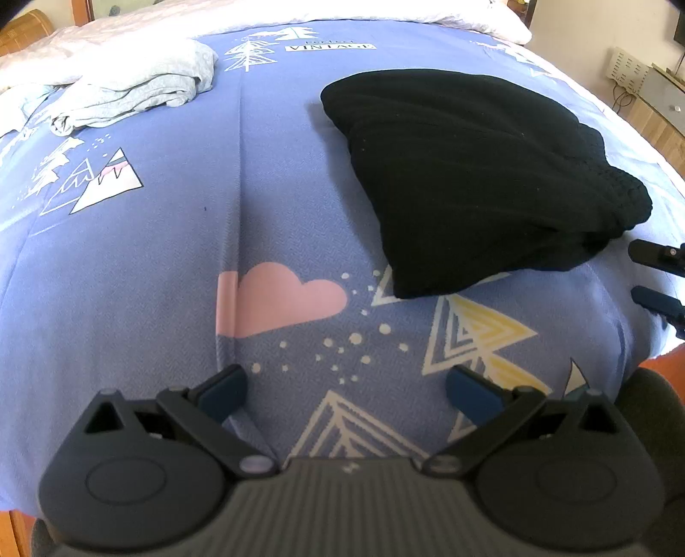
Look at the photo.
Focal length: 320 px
Input: Please determine how far apart point (79, 283) and point (448, 326) are.
Options: 10.0 in | 5.5 in
Output: 10.0 in
Input: What's the distance from my viewpoint to point (513, 296)?
Options: 7.1 in | 4.1 in | 12.3 in
Output: 7.1 in
Input: Ranking point (194, 415) and point (448, 326) by distance from the camera, which comes out farther?
Options: point (194, 415) | point (448, 326)
Output: point (448, 326)
Input: Is point (79, 283) farther from the camera than point (591, 116)?
Options: No | Yes
Output: No
Input: Depth reading at point (271, 296)?
Options: 4.1 in | 6.8 in
Output: 6.8 in
Input: What is the Euclidean distance between point (271, 296) and point (513, 296)?
Options: 5.8 in | 8.3 in
Output: 5.8 in
Input: Check whether the distance from the camera to point (493, 369) is below 10 in.
Options: No | Yes
Output: Yes
